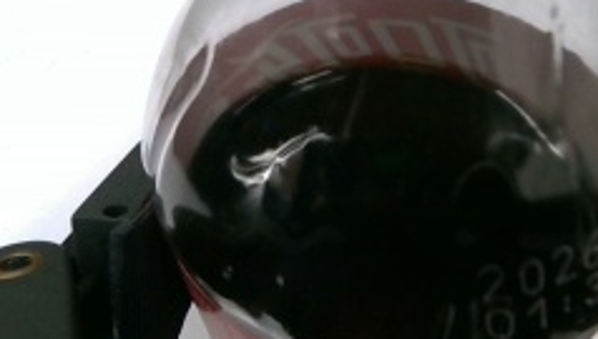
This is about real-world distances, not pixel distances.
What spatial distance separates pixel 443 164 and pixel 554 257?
0.057 feet

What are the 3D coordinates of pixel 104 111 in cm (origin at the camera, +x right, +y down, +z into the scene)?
(-8.9, -2.7, 25.9)

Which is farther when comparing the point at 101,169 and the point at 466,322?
the point at 101,169

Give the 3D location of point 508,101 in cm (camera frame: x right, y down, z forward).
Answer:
(2.5, -0.8, 6.2)

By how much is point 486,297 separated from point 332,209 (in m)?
0.020

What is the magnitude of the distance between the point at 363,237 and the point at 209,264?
0.020 m

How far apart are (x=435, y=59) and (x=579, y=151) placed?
0.067ft

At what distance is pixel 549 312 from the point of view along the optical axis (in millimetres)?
63

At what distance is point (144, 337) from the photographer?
0.085m

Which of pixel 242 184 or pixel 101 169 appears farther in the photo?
pixel 101 169

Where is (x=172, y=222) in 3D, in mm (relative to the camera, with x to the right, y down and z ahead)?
(-17, 7, 75)

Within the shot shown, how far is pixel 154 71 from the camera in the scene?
0.893 ft

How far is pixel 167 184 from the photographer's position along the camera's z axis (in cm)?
7.5

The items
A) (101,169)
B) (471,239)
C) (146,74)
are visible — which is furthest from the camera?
(146,74)

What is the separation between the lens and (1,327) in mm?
64

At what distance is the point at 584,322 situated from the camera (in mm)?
65

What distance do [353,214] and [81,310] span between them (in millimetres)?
41

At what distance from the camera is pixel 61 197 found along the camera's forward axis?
0.231 metres

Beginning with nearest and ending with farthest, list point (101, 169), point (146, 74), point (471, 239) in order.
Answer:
point (471, 239) < point (101, 169) < point (146, 74)

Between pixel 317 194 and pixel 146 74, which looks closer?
pixel 317 194

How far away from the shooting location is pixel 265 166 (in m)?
0.066

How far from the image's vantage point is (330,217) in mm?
63

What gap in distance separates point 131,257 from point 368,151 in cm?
3.9
